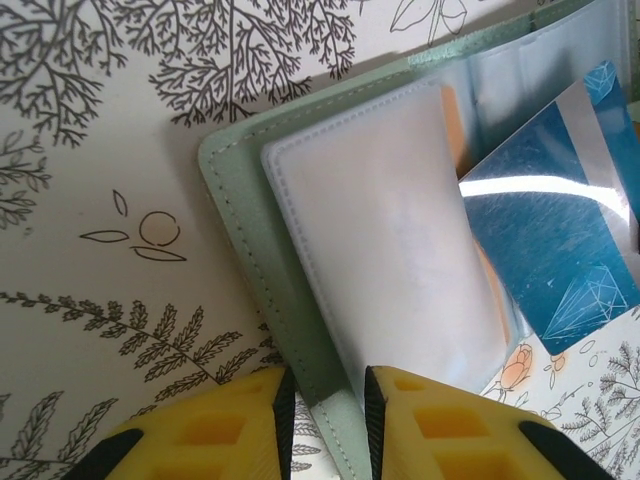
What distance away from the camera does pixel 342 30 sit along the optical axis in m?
0.09

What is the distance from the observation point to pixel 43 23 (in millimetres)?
63

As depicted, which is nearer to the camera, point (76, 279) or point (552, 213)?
point (76, 279)

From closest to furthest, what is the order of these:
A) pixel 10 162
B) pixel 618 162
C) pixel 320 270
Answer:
1. pixel 10 162
2. pixel 320 270
3. pixel 618 162

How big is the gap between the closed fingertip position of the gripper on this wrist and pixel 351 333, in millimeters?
13

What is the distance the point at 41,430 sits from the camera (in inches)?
2.91

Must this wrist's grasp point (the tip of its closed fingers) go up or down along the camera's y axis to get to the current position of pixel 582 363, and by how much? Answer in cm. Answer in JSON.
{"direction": "down", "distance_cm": 2.0}

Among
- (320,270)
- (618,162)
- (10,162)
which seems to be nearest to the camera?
(10,162)

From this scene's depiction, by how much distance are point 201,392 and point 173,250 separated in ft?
0.11

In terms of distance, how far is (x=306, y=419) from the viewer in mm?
104

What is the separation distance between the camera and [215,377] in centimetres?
8.9

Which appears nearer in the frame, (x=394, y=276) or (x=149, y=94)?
(x=149, y=94)

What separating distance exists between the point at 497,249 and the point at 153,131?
97 millimetres

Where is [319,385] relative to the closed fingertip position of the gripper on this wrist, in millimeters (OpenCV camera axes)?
(-3, 3, 6)

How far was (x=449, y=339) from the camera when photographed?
0.370ft

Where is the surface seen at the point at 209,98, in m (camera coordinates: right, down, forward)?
(-0.023, -0.028, 0.077)

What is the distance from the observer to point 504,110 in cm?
11.3

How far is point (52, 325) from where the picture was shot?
7.2 cm

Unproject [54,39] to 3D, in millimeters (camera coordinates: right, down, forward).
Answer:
(-45, -34, 64)

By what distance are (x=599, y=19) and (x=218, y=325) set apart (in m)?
0.15

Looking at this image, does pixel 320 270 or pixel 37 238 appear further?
pixel 320 270

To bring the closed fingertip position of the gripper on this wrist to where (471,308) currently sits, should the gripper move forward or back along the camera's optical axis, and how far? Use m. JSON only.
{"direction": "forward", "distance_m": 0.022}

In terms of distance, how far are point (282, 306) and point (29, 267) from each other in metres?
0.05

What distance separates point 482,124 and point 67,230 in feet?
0.34

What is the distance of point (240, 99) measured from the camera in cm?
8.0

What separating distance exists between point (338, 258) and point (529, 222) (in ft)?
0.21

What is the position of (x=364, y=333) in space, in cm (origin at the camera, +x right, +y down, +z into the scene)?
(1.0, 2.3, 9.8)
